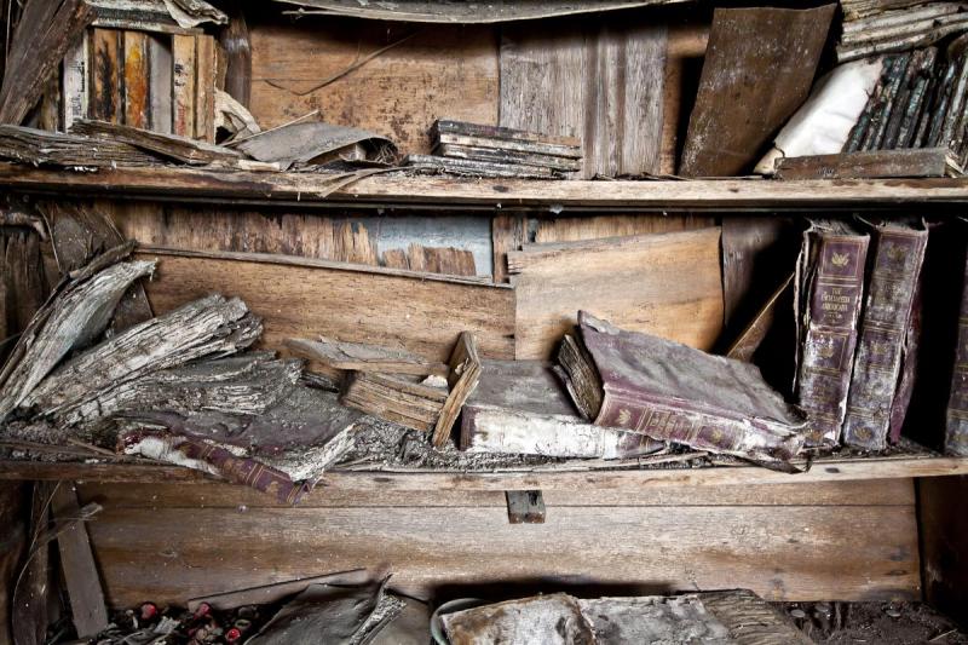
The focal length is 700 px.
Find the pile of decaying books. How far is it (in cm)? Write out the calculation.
Pixel: (499, 151)
Endpoints: (409, 155), (581, 157)
Apparent span = sqrt((581 - 409)^2 + (157 - 155)^2) = 172 px
Real span: about 17.9 cm
Distance = focal length * real span / apparent span = 700 * 17.9 / 172 = 72.8 cm
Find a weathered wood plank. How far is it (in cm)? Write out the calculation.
Pixel: (513, 554)
Endpoints: (96, 548), (912, 548)
Apparent span = 912 - 96 = 816 px
Real span: about 116.0 cm
Distance = focal length * real span / apparent span = 700 * 116.0 / 816 = 99.5 cm
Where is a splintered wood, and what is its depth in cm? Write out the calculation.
Pixel: (341, 300)
Endpoints: (142, 253), (512, 326)
Apparent span = sqrt((512 - 142)^2 + (326 - 253)^2) = 377 px
Real span: about 46.3 cm
Distance = focal length * real span / apparent span = 700 * 46.3 / 377 = 86.0 cm
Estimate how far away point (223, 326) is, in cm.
79.6
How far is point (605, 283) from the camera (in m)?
0.898
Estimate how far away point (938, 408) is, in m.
0.760
